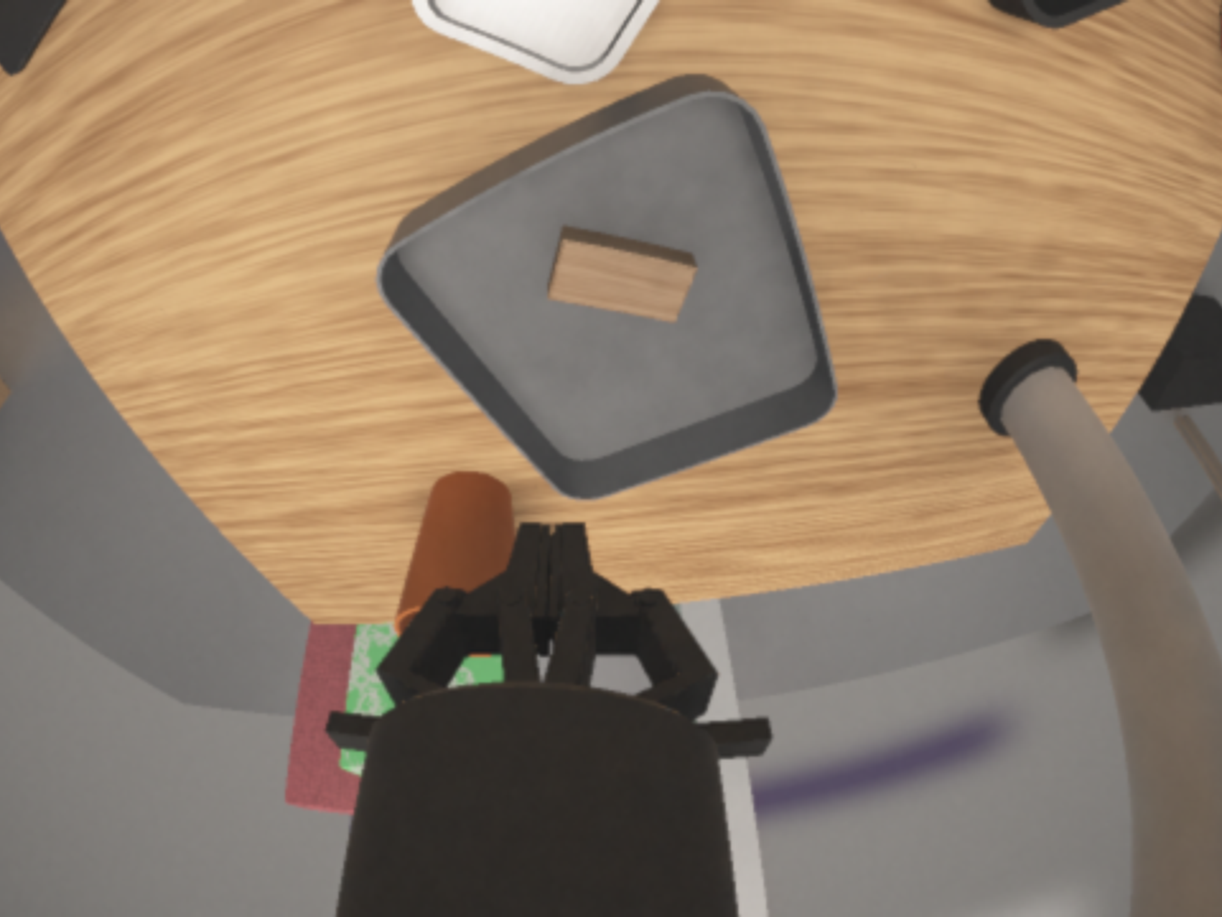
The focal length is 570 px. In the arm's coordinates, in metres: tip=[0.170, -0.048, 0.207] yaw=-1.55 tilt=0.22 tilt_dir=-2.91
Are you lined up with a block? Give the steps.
Block: pixel (619, 273)
Spot straight below the gripper: (553, 235)
Offset right in the picture ≈ 0.032 m
Offset up in the picture ≈ -0.013 m
Picture right, in the arm's axes = (cos(yaw), sin(yaw)) = (cos(-1.55), sin(-1.55)) = (0.021, -1.000)
Picture up, in the arm's axes = (-sin(yaw), cos(yaw)) = (1.000, 0.021)
Move = offset right · picture right + offset up · picture up = 0.032 · (0.021, -1.000) + (-0.013) · (1.000, 0.021) = (-0.012, -0.032) m
Goal = tip + move = (0.170, -0.048) + (-0.012, -0.032) = (0.158, -0.080) m
Length of the move = √((-0.012)² + (-0.032)²) = 0.034 m
Lined up (within 0.02 m)? 0.034 ≥ 0.02, so no
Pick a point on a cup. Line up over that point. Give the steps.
Cup: pixel (459, 541)
Spot straight below the gripper: (553, 235)
Offset right in the picture ≈ -0.069 m
Offset up in the picture ≈ -0.174 m
Picture right, in the arm's axes = (cos(yaw), sin(yaw)) = (cos(-1.55), sin(-1.55)) = (0.021, -1.000)
Picture up, in the arm's axes = (-sin(yaw), cos(yaw)) = (1.000, 0.021)
Move = offset right · picture right + offset up · picture up = -0.069 · (0.021, -1.000) + (-0.174) · (1.000, 0.021) = (-0.175, 0.065) m
Goal = tip + move = (0.170, -0.048) + (-0.175, 0.065) = (-0.005, 0.017) m
Length of the move = √((-0.175)² + 0.065²) = 0.187 m
Lined up to begin with (within 0.02 m)? 0.187 ≥ 0.02, so no
